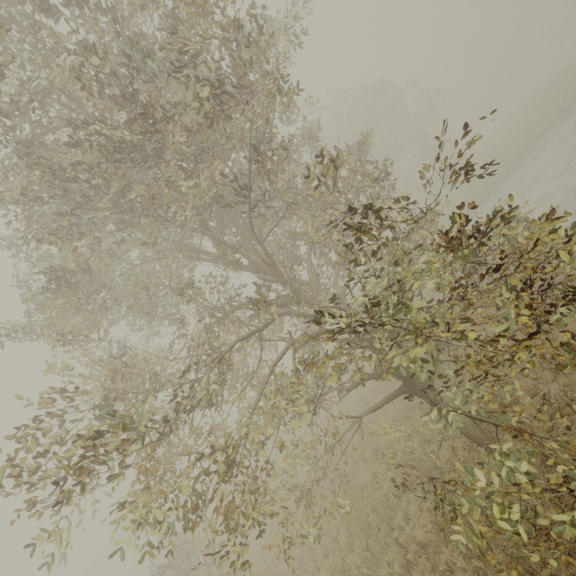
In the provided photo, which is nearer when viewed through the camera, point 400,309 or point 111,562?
point 400,309

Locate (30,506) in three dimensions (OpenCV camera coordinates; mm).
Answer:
(-3424, 2898, 3824)

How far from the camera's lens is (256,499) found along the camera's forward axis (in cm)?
552

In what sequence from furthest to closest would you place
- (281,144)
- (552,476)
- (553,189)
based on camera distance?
(553,189)
(281,144)
(552,476)

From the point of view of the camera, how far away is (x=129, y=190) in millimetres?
4930

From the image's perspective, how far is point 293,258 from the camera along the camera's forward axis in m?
10.0

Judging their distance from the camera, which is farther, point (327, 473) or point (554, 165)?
point (554, 165)

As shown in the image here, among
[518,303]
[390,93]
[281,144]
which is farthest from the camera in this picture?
[390,93]

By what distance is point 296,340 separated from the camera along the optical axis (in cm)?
647

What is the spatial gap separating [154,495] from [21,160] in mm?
5238

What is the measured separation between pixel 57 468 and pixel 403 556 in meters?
8.74

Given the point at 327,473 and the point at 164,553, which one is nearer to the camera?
the point at 327,473

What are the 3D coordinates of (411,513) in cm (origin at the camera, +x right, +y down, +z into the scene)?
(352, 642, 820)

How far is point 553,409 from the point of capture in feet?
23.5

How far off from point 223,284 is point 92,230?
2.93 metres

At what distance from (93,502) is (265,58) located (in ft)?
25.2

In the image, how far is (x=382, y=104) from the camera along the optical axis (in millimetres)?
28594

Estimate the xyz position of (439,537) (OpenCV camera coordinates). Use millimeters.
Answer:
(3834, 6314, 7281)

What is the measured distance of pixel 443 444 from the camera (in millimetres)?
8602

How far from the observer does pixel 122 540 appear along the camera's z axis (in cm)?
354

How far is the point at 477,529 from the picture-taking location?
14.8ft

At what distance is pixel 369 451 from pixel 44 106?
1458 centimetres
